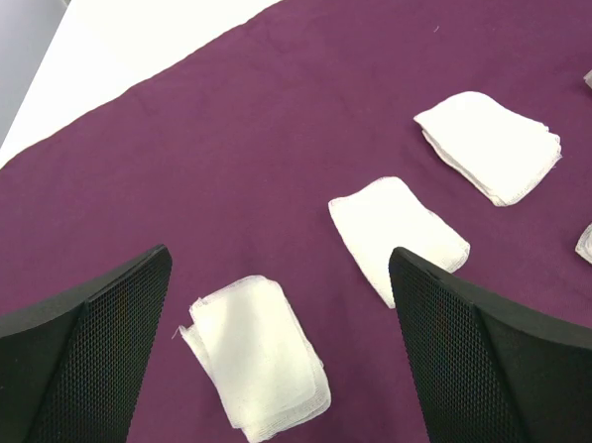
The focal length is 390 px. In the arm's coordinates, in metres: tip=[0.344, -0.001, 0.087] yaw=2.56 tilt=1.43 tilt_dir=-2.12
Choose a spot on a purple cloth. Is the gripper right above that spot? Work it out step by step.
Purple cloth: at (218, 161)
Spot straight below the gripper: (305, 316)
Gap right in the picture ≈ -0.059 m
Gap up in the picture ≈ 0.113 m
Picture right, in the arm's axes = (cos(yaw), sin(yaw)) = (cos(2.56), sin(2.56)) = (-0.836, 0.549)
Picture up, in the arm's axes = (-sin(yaw), cos(yaw)) = (-0.549, -0.836)
Move = gap right × picture right + gap up × picture up = -0.059 × (-0.836, 0.549) + 0.113 × (-0.549, -0.836) = (-0.013, -0.127) m
Target = tip + move = (0.344, -0.001) + (-0.013, -0.127) = (0.331, -0.128) m
Length of the move = √((-0.013)² + (-0.127)²) = 0.128 m
Lined up (within 0.02 m)? 0.128 ≥ 0.02, so no
